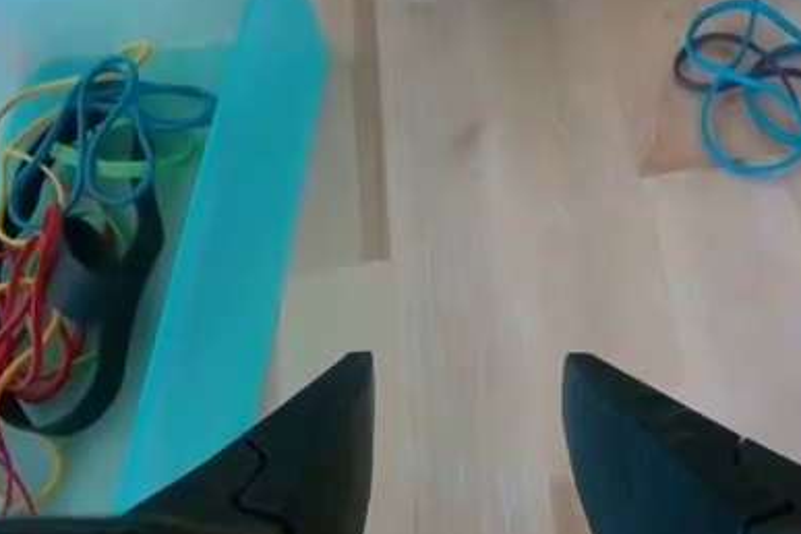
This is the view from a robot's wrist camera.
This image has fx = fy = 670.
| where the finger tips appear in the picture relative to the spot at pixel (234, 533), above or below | above |
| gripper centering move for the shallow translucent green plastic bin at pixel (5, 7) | left by 19.3 centimeters, up by 6.2 centimeters |
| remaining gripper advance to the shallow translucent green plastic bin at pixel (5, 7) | 22.4 centimeters |
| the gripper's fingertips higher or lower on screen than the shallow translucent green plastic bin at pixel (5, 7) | lower |
